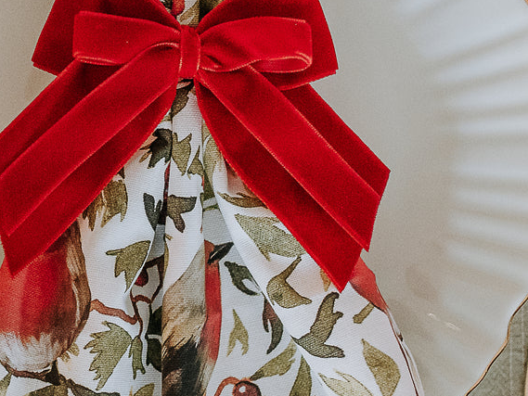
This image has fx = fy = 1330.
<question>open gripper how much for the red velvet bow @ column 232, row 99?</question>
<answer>Maybe 11 cm.</answer>
